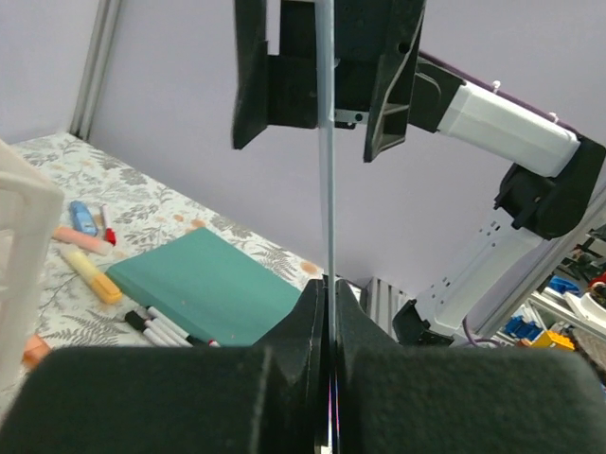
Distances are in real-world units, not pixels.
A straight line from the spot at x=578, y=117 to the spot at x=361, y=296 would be 55.6cm long.
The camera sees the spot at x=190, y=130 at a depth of 89.9cm.
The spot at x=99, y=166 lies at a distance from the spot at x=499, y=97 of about 73.5cm.
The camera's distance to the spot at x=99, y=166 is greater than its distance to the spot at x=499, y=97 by 43.0cm.
